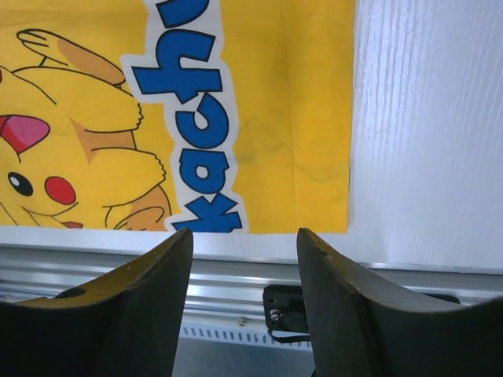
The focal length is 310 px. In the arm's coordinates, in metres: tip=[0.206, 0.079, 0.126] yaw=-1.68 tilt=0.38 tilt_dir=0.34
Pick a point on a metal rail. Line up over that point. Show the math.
Metal rail: at (236, 274)
Going straight down, the gripper lands at: (270, 144)
Error right in the image ~ -0.032 m
Error up in the image ~ -0.160 m
Image right, in the arm's axes = (cos(yaw), sin(yaw)) = (cos(-1.68), sin(-1.68)) = (-0.109, -0.994)
Image up, in the arm's axes = (-sin(yaw), cos(yaw)) = (0.994, -0.109)
Move = error right * image right + error up * image up = -0.032 * (-0.109, -0.994) + (-0.160) * (0.994, -0.109) = (-0.156, 0.049) m
Target = tip + move = (0.206, 0.079) + (-0.156, 0.049) = (0.050, 0.128) m
Distance to move = sqrt((-0.156)**2 + 0.049**2) = 0.164 m
Lined up before moving (within 0.02 m)? 0.164 >= 0.02, so no
